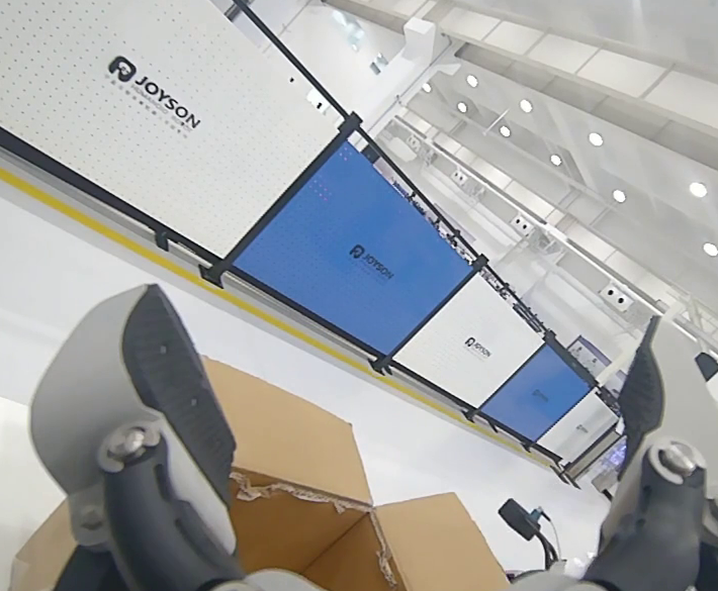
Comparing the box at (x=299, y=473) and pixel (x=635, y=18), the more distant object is pixel (x=635, y=18).
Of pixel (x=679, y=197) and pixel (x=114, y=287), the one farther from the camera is pixel (x=679, y=197).
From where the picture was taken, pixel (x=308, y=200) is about 2.7 meters away.
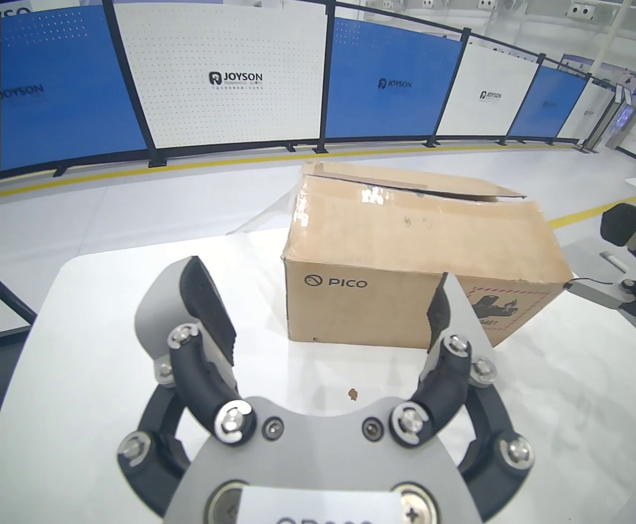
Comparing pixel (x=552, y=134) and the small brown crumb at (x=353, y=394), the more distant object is pixel (x=552, y=134).
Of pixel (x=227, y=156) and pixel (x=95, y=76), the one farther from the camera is pixel (x=227, y=156).
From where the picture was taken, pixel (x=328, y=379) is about 0.3 meters away.
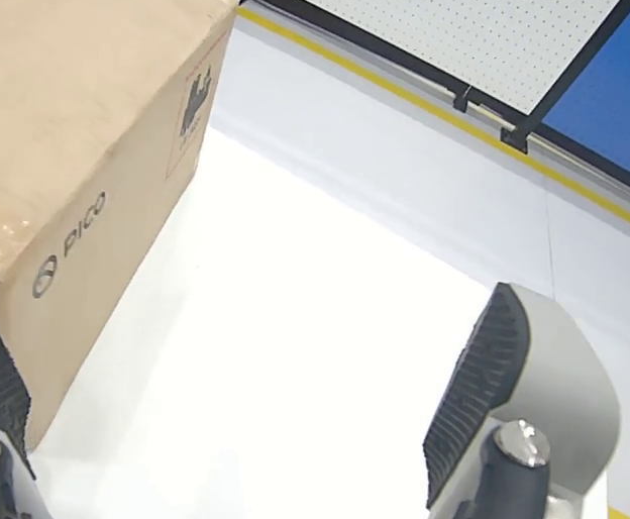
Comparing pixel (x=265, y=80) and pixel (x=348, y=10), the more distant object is pixel (x=348, y=10).
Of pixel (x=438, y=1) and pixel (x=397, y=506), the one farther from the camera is pixel (x=438, y=1).
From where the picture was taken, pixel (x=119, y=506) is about 0.3 meters away.
